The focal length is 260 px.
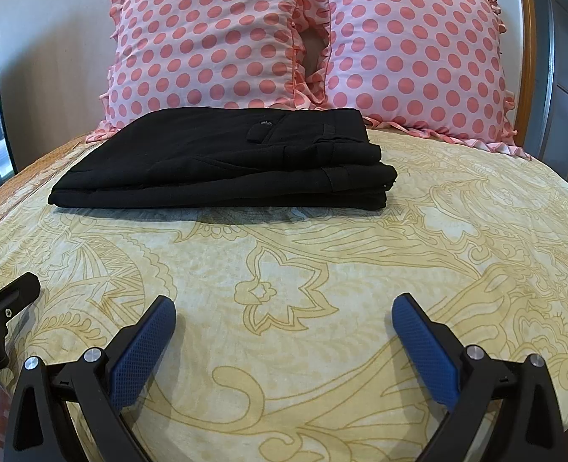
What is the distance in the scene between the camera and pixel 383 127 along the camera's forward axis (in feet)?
1.296

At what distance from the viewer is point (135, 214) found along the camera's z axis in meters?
0.188

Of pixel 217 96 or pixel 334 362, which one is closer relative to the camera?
pixel 334 362

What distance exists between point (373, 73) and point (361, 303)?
0.402 m

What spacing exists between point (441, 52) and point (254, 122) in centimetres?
35.4

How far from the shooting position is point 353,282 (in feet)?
0.429

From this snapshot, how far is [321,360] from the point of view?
0.097m

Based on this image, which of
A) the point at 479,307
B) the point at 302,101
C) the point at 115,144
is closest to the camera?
the point at 479,307

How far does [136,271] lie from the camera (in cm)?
13.7

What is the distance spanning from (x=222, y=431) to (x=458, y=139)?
507 mm

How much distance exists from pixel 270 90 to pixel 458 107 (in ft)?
1.109

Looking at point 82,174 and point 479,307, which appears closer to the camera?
point 479,307

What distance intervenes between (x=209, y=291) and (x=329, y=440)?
90mm

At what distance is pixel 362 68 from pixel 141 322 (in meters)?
0.462

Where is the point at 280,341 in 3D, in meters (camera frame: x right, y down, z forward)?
(-0.001, 0.047, 0.105)

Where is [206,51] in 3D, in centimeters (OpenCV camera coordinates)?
(-14.3, -33.0, 38.0)

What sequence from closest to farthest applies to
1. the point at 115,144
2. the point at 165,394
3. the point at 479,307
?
the point at 165,394 → the point at 479,307 → the point at 115,144

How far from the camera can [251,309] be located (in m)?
0.118

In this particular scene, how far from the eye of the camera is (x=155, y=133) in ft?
0.904

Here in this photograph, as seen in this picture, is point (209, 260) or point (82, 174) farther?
point (82, 174)

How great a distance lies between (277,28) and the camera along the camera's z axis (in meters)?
0.371

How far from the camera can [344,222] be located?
0.572ft

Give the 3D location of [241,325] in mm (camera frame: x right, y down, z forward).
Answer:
(-19, 43, 112)
